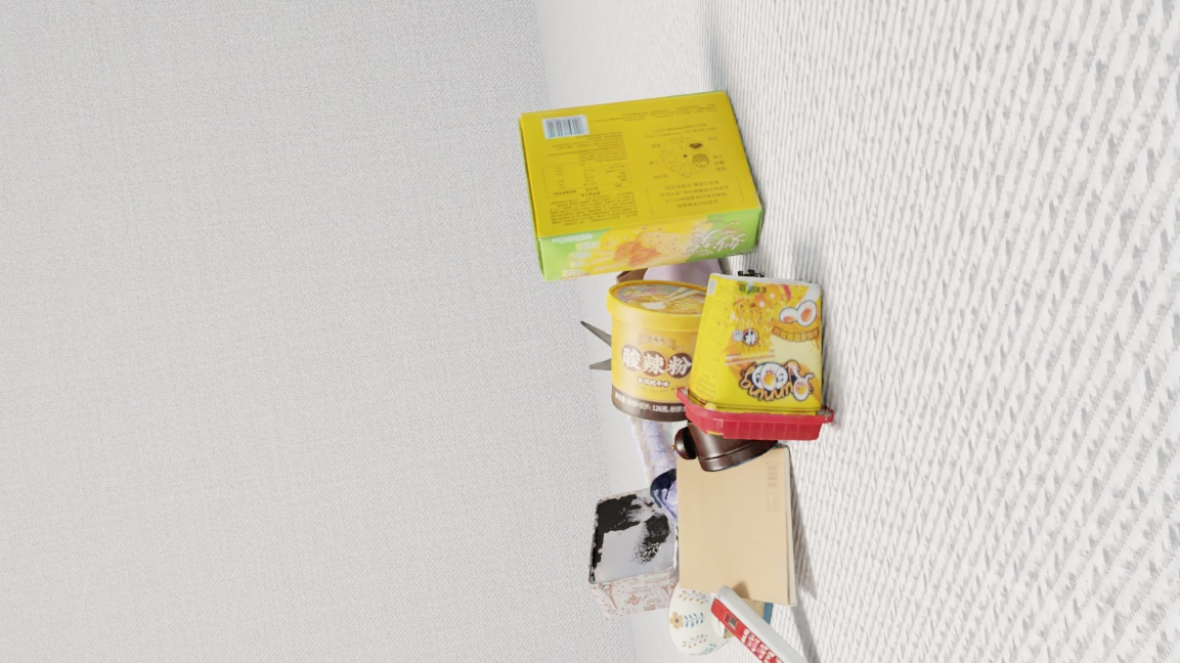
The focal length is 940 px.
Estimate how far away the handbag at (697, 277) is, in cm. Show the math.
Edges: (651, 268), (671, 441)
Actual size ≈ 19.6 cm
Size in the image = √((671 − 651)² + (441 − 268)²) = 174 px
Distance from the camera = focal length × actual size / size in the image = 940 × 19.6 / 174 = 105.9 cm
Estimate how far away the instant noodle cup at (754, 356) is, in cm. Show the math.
Edges: (751, 275), (751, 440)
Actual size ≈ 13.6 cm
Size in the image = 440 − 275 = 165 px
Distance from the camera = focal length × actual size / size in the image = 940 × 13.6 / 165 = 77.5 cm
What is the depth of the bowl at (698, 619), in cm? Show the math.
Edges: (698, 591), (698, 655)
Actual size ≈ 8.5 cm
Size in the image = 655 − 591 = 64 px
Distance from the camera = focal length × actual size / size in the image = 940 × 8.5 / 64 = 124.8 cm
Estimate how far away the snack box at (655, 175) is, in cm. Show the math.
Edges: (528, 198), (751, 169)
Actual size ≈ 21.5 cm
Size in the image = √((751 − 528)² + (198 − 169)²) = 225 px
Distance from the camera = focal length × actual size / size in the image = 940 × 21.5 / 225 = 89.8 cm
